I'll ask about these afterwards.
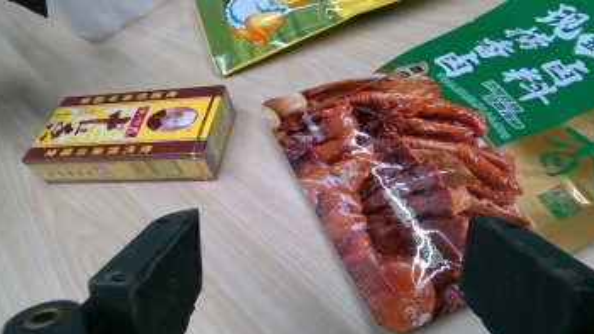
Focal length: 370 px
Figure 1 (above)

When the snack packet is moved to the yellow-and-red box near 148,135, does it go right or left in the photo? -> Left.
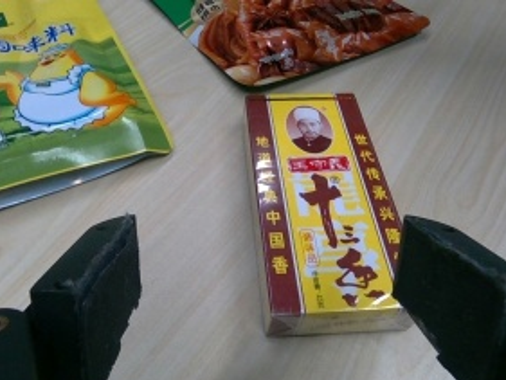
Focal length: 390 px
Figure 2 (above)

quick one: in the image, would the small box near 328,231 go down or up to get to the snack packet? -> Up.
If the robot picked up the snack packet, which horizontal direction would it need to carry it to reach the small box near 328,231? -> Right.
